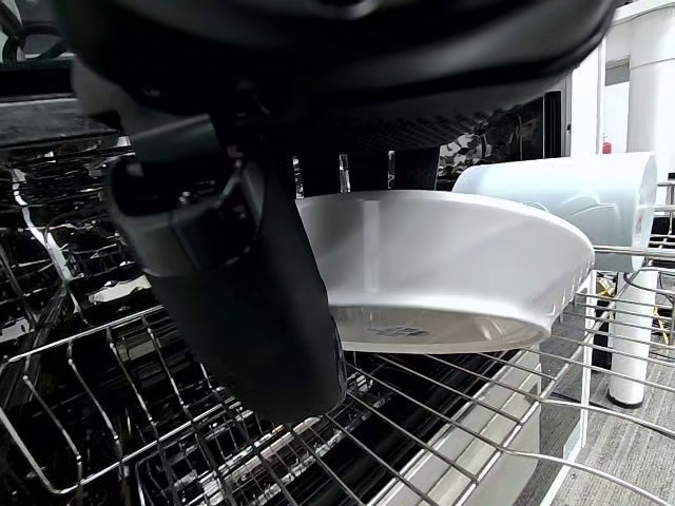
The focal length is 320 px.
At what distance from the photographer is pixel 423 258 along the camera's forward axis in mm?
90

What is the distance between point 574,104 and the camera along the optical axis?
37.8cm

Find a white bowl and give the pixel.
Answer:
(442, 263)

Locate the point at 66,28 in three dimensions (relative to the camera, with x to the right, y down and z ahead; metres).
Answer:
(-0.033, -0.029, 0.038)

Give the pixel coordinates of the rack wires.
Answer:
(211,423)

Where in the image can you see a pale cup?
[575,195]

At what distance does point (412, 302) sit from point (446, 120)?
49 mm

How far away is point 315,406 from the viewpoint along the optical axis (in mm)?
90

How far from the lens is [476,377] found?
0.953ft

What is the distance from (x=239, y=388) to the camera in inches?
3.07

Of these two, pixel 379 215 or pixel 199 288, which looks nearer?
pixel 199 288

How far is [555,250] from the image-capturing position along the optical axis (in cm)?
9.9

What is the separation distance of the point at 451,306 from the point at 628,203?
0.483 ft

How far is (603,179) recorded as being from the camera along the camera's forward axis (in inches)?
6.85

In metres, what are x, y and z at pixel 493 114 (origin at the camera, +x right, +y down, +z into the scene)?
(0.027, -0.026, 0.055)

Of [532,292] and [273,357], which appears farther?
[532,292]

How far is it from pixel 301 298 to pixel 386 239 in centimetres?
3.3

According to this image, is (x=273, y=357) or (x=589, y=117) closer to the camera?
(x=273, y=357)

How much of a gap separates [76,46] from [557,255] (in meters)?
0.122

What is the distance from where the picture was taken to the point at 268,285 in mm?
61
